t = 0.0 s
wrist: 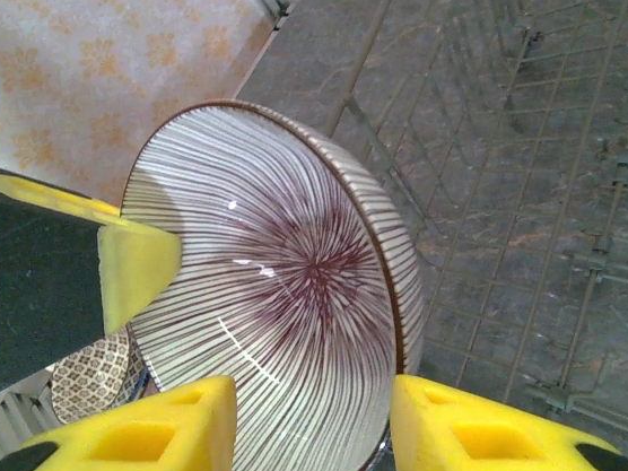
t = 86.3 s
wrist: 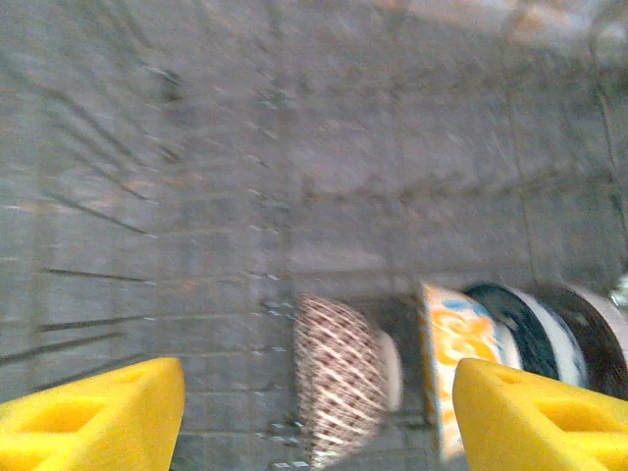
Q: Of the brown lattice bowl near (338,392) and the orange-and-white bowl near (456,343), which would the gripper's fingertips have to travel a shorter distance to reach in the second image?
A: The brown lattice bowl
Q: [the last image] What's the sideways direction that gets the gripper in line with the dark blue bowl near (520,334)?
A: Right
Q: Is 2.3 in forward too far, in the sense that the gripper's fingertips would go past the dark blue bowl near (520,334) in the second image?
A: No
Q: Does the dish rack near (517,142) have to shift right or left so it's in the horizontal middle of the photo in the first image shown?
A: Left
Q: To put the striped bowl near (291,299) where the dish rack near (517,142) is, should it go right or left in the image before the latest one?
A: Right
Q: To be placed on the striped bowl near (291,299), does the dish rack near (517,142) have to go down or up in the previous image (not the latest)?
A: Down
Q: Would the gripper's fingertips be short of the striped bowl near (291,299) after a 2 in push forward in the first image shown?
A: Yes
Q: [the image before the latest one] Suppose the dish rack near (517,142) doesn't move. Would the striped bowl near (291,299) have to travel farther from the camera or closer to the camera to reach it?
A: Farther
